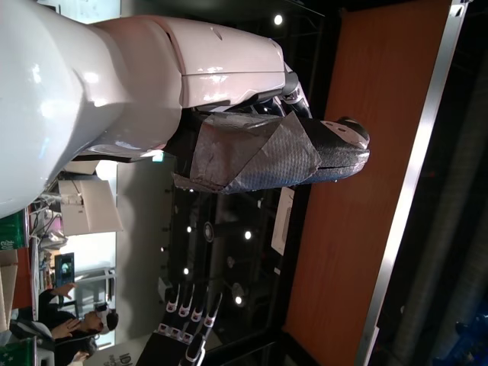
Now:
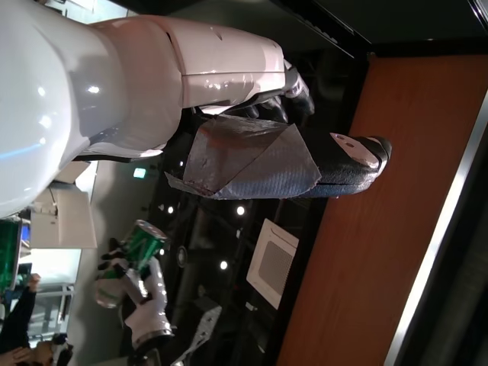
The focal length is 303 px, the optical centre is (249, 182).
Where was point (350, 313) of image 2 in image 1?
[343, 260]
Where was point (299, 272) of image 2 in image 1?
[297, 229]
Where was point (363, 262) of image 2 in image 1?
[350, 213]
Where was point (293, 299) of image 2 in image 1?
[295, 254]
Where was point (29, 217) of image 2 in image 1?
[59, 209]
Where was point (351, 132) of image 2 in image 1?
[330, 93]
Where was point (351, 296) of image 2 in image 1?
[343, 245]
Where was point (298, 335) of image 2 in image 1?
[302, 285]
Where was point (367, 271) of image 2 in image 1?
[355, 220]
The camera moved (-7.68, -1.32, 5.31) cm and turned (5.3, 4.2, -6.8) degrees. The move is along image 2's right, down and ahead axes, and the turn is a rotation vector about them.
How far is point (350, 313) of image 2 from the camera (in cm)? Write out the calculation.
Same point in image 1: (343, 260)
Lens distortion: small
Corrected for the turn = (343, 260) rotated by (-5.3, -4.2, 6.8) degrees = (310, 298)
Disparity in x = 310 − 350 = -40 px
Pixels from centre = 310 − 249 = 61 px
Depth = (focal length × move right − pixels from centre × move ahead) ÷ disparity = (303 × (-7.68) − 61 × 5.31) ÷ (-40) = (-2327.04 − 323.91) ÷ (-40) = -2650.95 ÷ (-40) = 66.3 cm
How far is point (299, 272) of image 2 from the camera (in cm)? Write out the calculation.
Same point in image 1: (297, 229)
Lens distortion: small
Corrected for the turn = (297, 229) rotated by (-5.3, -4.2, 6.8) degrees = (268, 262)
Disparity in x = 268 − 299 = -31 px
Pixels from centre = 268 − 249 = 19 px
Depth = (focal length × move right − pixels from centre × move ahead) ÷ disparity = (303 × (-7.68) − 19 × 5.31) ÷ (-31) = (-2327.04 − 100.89) ÷ (-31) = -2427.93 ÷ (-31) = 78.3 cm
